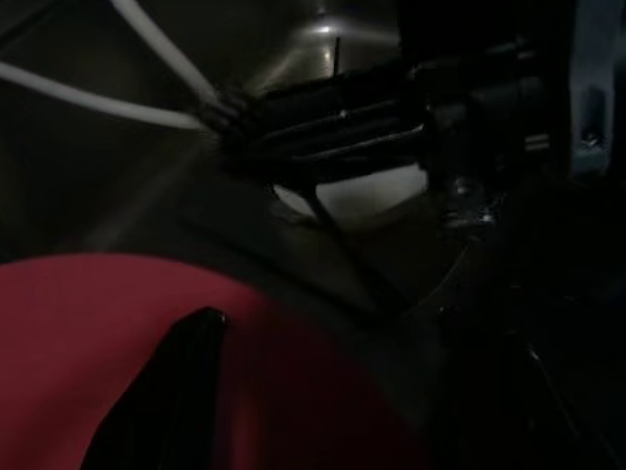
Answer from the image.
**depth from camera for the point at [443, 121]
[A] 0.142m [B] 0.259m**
[A] 0.142m

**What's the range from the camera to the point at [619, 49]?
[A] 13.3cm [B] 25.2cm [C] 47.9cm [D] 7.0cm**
[A] 13.3cm

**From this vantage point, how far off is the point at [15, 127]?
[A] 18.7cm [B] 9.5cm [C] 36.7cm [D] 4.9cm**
[C] 36.7cm

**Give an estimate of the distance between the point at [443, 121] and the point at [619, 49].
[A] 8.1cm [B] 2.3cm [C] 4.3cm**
[C] 4.3cm

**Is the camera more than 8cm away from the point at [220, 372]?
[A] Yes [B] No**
[A] Yes

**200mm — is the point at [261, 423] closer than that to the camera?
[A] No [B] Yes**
[B] Yes

